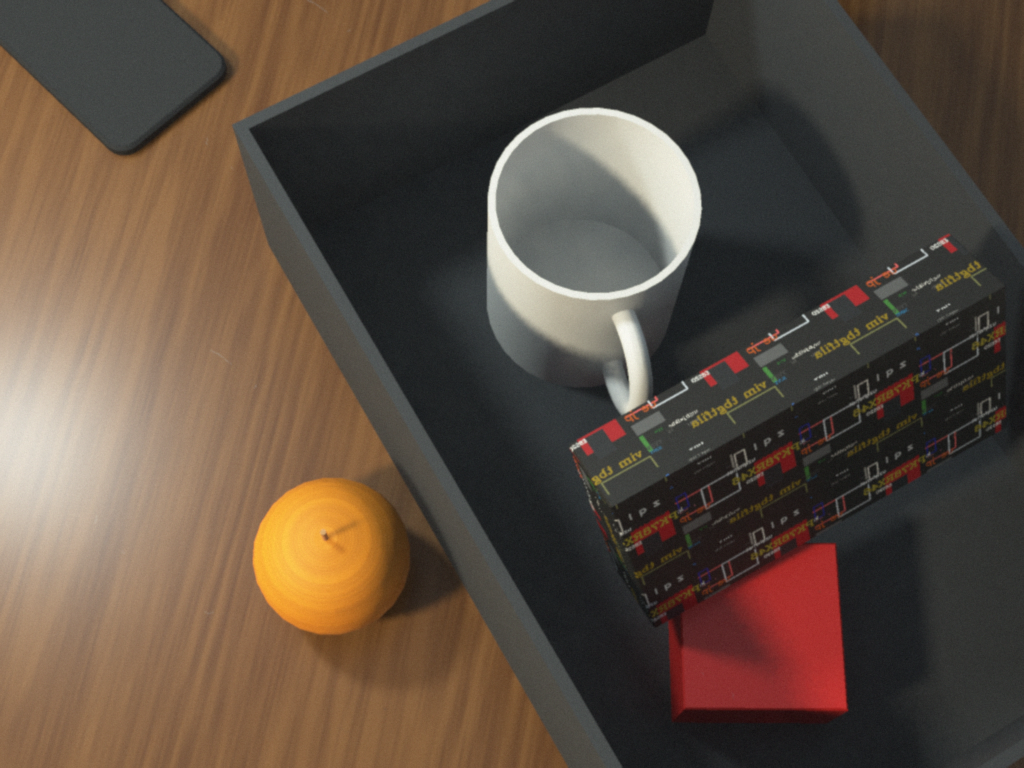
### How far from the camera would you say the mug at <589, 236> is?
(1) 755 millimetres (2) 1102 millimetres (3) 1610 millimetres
(1)

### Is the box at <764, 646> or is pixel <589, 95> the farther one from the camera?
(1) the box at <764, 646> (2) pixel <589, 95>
(2)

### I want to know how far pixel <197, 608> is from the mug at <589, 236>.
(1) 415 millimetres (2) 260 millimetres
(2)

